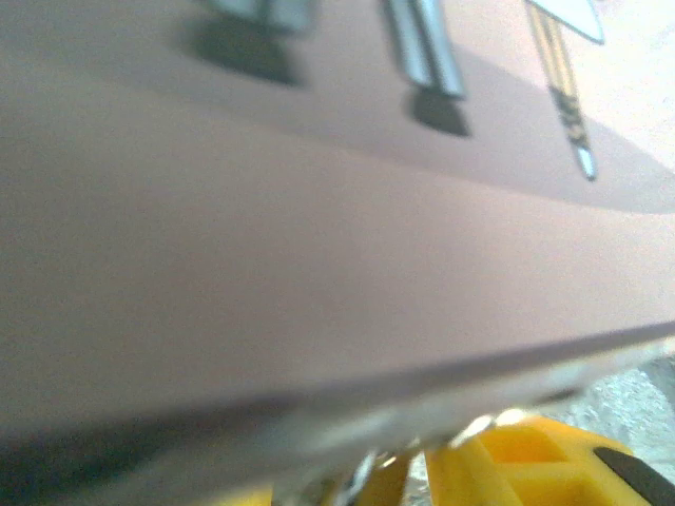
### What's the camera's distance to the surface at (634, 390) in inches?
8.8 inches

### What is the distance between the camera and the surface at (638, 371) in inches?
9.2 inches

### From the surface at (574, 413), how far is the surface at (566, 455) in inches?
5.8 inches

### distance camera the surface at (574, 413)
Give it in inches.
7.2 inches

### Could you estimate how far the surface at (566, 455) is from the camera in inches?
2.4 inches

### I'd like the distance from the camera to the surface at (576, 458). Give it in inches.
2.4 inches

